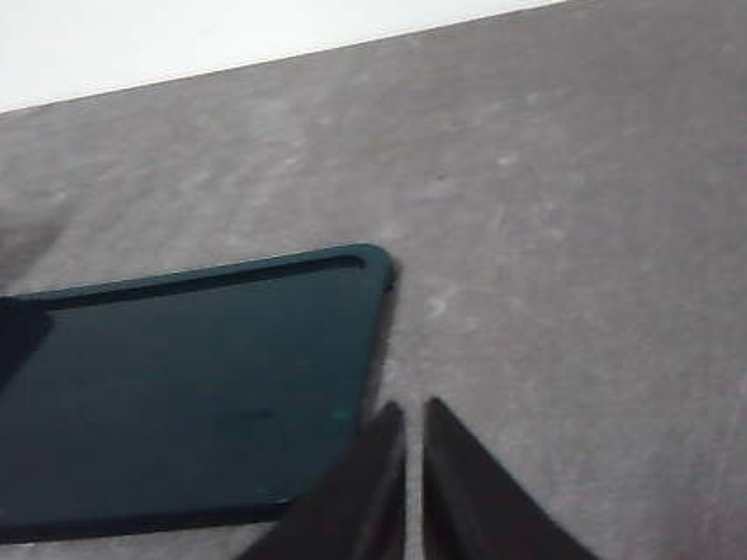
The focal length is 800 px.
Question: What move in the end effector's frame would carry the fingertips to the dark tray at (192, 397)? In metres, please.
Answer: Left 0.093 m, down 0.117 m, forward 0.190 m.

